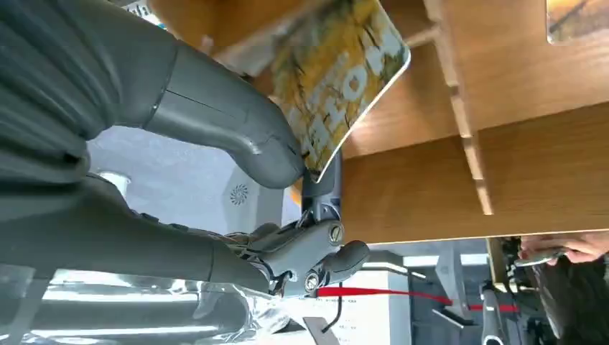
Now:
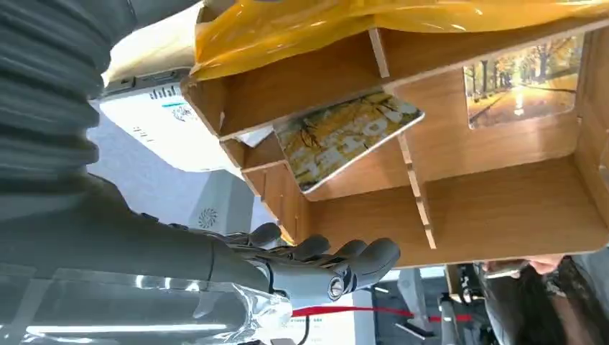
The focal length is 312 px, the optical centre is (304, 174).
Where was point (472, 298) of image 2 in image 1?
[519, 288]
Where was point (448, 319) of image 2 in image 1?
[490, 308]
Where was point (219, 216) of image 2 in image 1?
[250, 193]
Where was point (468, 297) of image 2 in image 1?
[515, 287]
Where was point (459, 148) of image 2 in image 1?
[528, 77]
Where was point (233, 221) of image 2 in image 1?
[264, 199]
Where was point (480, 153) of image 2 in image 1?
[561, 83]
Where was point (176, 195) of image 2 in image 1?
[212, 174]
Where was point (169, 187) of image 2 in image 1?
[206, 167]
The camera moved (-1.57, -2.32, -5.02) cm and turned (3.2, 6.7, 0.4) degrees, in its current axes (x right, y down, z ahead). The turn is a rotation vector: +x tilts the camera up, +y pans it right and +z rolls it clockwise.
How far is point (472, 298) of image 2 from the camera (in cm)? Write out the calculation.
Same point in image 1: (519, 288)
Lens distortion: small
Without the rotation = (519, 288) rotated by (-3.2, -6.7, -0.4) degrees = (474, 298)
Parallax in x = 474 − 472 = 2 px, too small to triangulate
Depth ≈ 180.5 cm
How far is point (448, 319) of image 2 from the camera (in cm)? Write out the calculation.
Same point in image 1: (490, 308)
Lens distortion: small
Without the rotation = (490, 308) rotated by (-3.2, -6.7, -0.4) degrees = (448, 319)
Parallax in x = 448 − 448 = 0 px, too small to triangulate
Depth ≈ 175.9 cm
